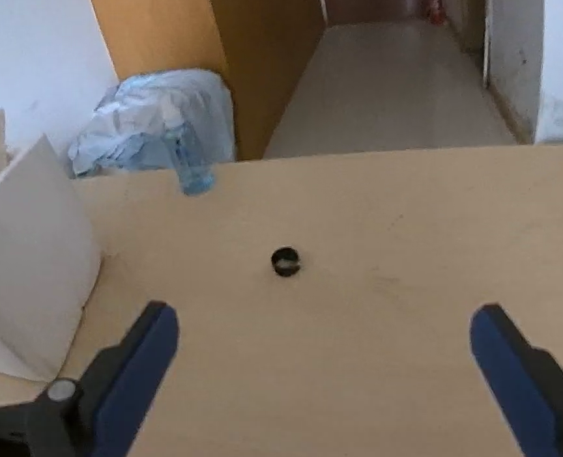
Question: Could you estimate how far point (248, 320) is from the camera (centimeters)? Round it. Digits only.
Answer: 32

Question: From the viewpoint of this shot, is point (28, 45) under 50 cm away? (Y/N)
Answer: N.

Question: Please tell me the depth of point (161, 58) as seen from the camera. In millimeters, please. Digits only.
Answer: 1594

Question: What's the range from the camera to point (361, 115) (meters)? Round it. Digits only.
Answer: 2.08

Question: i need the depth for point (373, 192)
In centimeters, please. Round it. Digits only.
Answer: 40

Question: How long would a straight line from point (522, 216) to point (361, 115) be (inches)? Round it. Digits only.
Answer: 74

